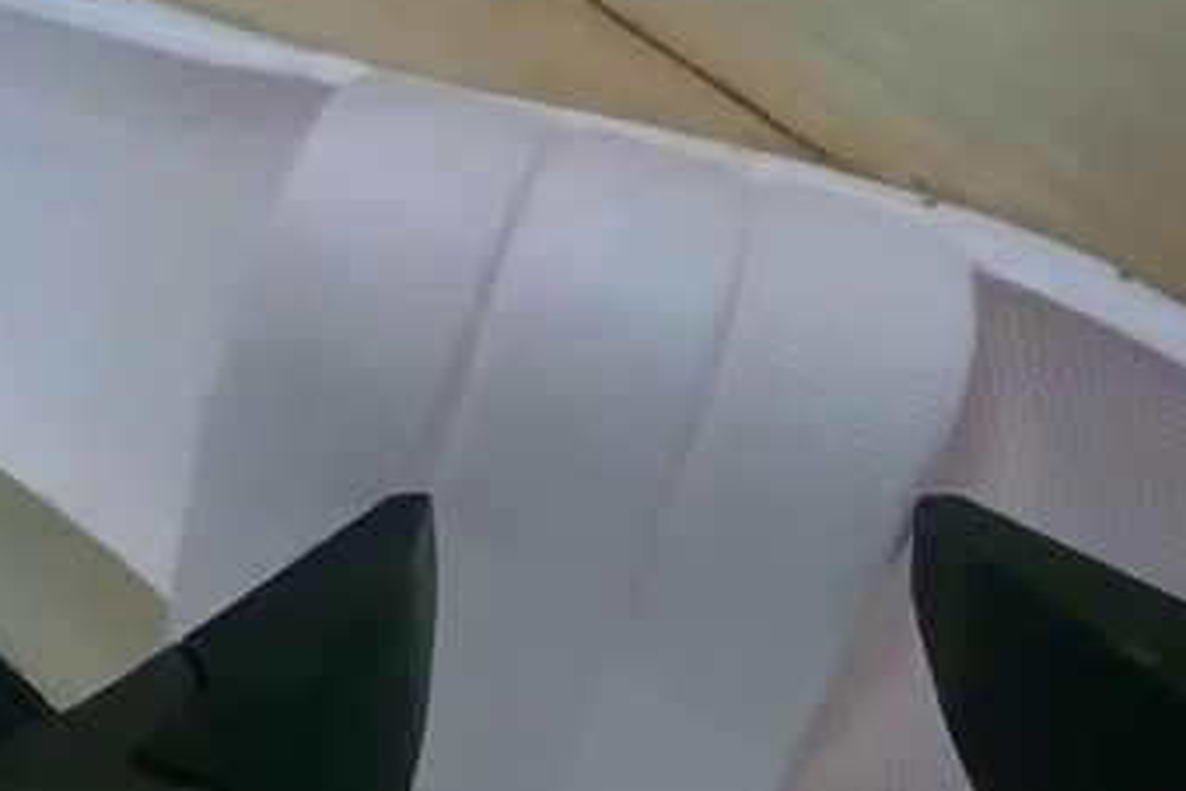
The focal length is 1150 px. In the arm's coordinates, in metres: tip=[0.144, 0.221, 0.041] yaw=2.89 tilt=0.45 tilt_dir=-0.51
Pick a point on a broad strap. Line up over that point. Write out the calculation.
Broad strap: at (603, 390)
Where the gripper would land: (758, 490)
Gap right in the image: about -0.017 m
Gap up in the image: about 0.010 m
Image right, in the arm's axes = (cos(yaw), sin(yaw)) = (cos(2.89), sin(2.89)) = (-0.969, 0.249)
Image up, in the arm's axes = (-sin(yaw), cos(yaw)) = (-0.249, -0.969)
Move = gap right * image right + gap up * image up = -0.017 * (-0.969, 0.249) + 0.010 * (-0.249, -0.969) = (0.014, -0.014) m
Goal = tip + move = (0.144, 0.221) + (0.014, -0.014) = (0.158, 0.207) m
Length of the move = sqrt(0.014^2 + (-0.014)^2) = 0.01980 m
Lined up to begin with (within 0.02 m)? 0.01980 < 0.02, so yes
